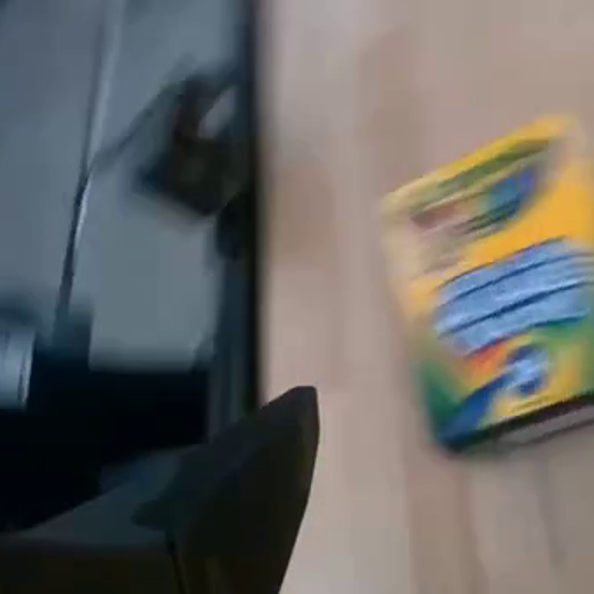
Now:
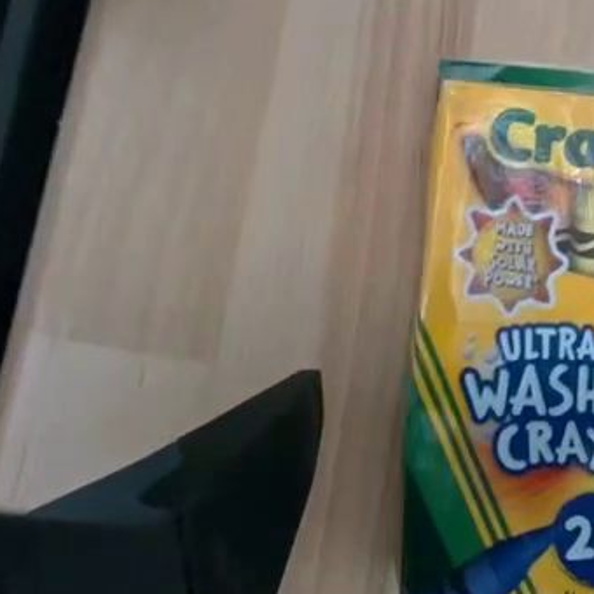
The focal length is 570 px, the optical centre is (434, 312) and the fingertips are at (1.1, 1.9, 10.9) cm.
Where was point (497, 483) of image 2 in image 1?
[459, 365]
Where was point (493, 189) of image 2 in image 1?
[427, 222]
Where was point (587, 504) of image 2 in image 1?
[520, 353]
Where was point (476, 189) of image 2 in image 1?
[418, 226]
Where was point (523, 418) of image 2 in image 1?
[466, 325]
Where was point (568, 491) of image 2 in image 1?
[505, 352]
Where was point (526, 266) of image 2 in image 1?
[451, 247]
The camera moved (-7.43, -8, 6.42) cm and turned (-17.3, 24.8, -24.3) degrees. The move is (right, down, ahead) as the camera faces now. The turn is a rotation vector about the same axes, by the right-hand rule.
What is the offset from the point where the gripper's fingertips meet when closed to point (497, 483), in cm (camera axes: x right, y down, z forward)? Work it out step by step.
Match in image 1: (459, 365)
Lens distortion: small
Without the rotation = (459, 365) rotated by (17.3, -24.8, 24.3) degrees = (216, 140)
Shift in y = 140 - 483 = -343 px
Pixels from centre = 140 - 312 = -172 px
Depth = (focal length · move down - pixels from centre · move ahead) / shift = (570 · (-8) - (-172) · 6.42) / (-343) = (-4560 - (-1104.24)) / (-343) = -3455.76 / (-343) = 10.1 cm
Right of the camera = (x - centre x) · depth / focal length = (497 - 434) · 10.1 / 570 = 1.1 cm
Down from the camera = (y - centre y) · depth / focal length = (483 - 312) · 10.1 / 570 = 3.0 cm
From the fingertips = (right, down, depth) - fingertips = (1.1, 3.0, 10.1) - (1.1, 1.9, 10.9) = (0.0, 1.1, -0.8) cm
Would the fingertips close on that exact spot? yes
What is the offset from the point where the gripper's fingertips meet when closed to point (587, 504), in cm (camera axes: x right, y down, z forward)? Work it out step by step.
Match in image 1: (520, 353)
Lens distortion: small
Without the rotation = (520, 353) rotated by (17.3, -24.8, 24.3) degrees = (285, 159)
Shift in y = 159 - 504 = -345 px
Pixels from centre = 159 - 312 = -153 px
Depth = (focal length · move down - pixels from centre · move ahead) / shift = (570 · (-8) - (-153) · 6.42) / (-345) = (-4560 - (-982.26)) / (-345) = -3577.74 / (-345) = 10.4 cm
Right of the camera = (x - centre x) · depth / focal length = (587 - 434) · 10.4 / 570 = 2.8 cm
Down from the camera = (y - centre y) · depth / focal length = (504 - 312) · 10.4 / 570 = 3.5 cm
From the fingertips = (right, down, depth) - fingertips = (2.8, 3.5, 10.4) - (1.1, 1.9, 10.9) = (1.7, 1.6, -0.5) cm
Would the fingertips close on that exact spot? maybe
